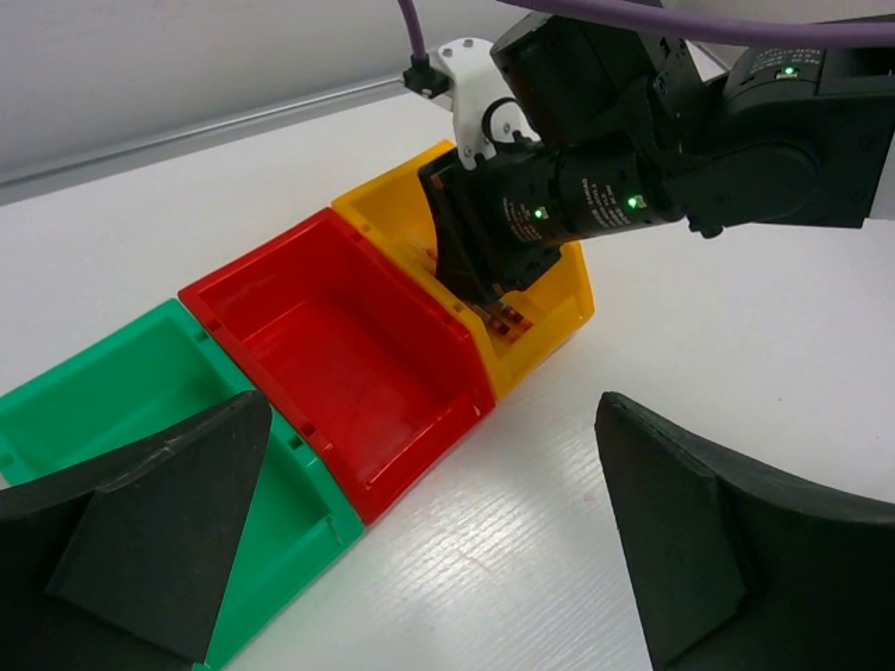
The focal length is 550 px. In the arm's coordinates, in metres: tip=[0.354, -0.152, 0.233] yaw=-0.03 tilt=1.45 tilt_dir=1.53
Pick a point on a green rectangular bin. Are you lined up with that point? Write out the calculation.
Green rectangular bin: at (157, 371)
Where the gripper would land if it went straight down: (391, 562)
Gap right in the picture ≈ -0.158 m
Gap up in the picture ≈ 0.105 m
Picture right, in the arm's axes = (cos(yaw), sin(yaw)) = (cos(-0.03), sin(-0.03)) = (1.000, -0.030)
Picture up, in the arm's axes = (-sin(yaw), cos(yaw)) = (0.030, 1.000)
Move = gap right · picture right + gap up · picture up = -0.158 · (1.000, -0.030) + 0.105 · (0.030, 1.000) = (-0.155, 0.110) m
New position = tip + move = (0.354, -0.152) + (-0.155, 0.110) = (0.199, -0.042) m
Distance to move = √((-0.155)² + 0.110²) = 0.190 m
Lined up (within 0.02 m)? 0.190 ≥ 0.02, so no
